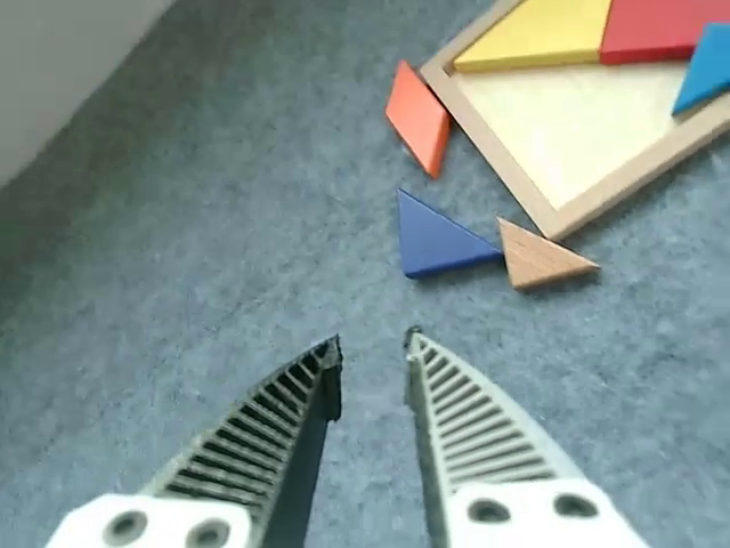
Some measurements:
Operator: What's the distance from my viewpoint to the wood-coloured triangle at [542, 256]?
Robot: It's 8.3 in away.
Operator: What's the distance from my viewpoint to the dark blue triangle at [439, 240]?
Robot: It's 9.4 in away.
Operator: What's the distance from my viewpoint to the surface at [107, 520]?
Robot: It's 2.8 in away.
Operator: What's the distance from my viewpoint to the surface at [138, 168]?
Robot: It's 15.7 in away.
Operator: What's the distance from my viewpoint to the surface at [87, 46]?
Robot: It's 17.3 in away.
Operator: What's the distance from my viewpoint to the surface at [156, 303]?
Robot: It's 13.8 in away.
